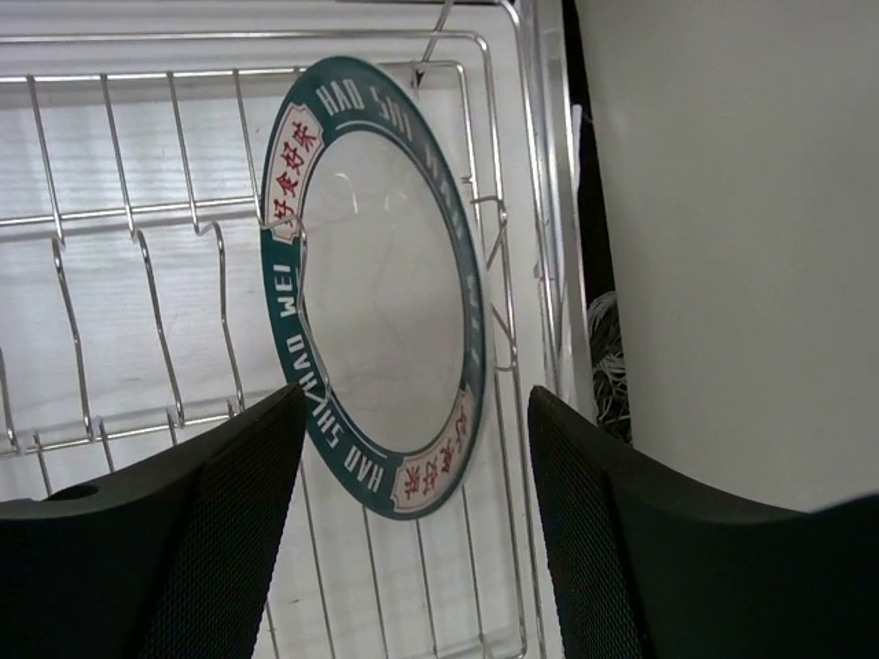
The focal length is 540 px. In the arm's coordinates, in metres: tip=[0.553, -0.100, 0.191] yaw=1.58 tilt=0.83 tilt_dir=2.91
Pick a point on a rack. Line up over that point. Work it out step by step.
Rack: at (105, 383)
Going straight down, the gripper lands at: (356, 341)
Offset right in the image ≈ -0.134 m
Offset up in the image ≈ -0.021 m
Image right, in the arm's axes = (cos(yaw), sin(yaw)) = (cos(1.58), sin(1.58)) = (-0.009, 1.000)
Image up, in the arm's axes = (-sin(yaw), cos(yaw)) = (-1.000, -0.009)
Move = offset right × image right + offset up × image up = -0.134 × (-0.009, 1.000) + (-0.021) × (-1.000, -0.009) = (0.022, -0.134) m
New position = tip + move = (0.553, -0.100) + (0.022, -0.134) = (0.575, -0.234) m
Length of the move = √(0.022² + (-0.134)²) = 0.136 m
Lined up to begin with (within 0.02 m)? 0.136 ≥ 0.02, so no
